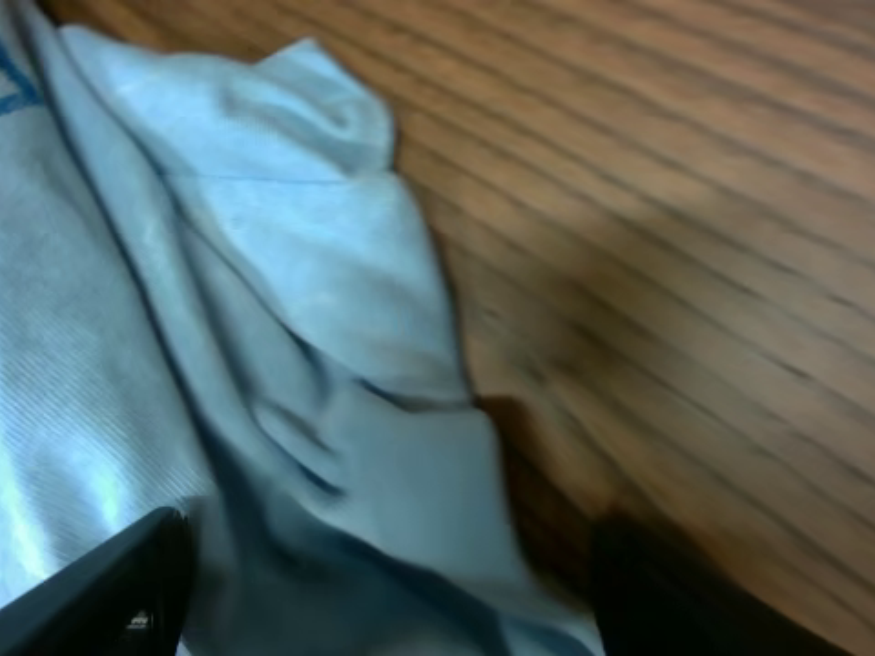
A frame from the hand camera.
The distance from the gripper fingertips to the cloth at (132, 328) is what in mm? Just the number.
59
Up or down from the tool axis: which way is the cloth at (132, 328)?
up
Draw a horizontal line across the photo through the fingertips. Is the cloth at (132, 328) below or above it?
above
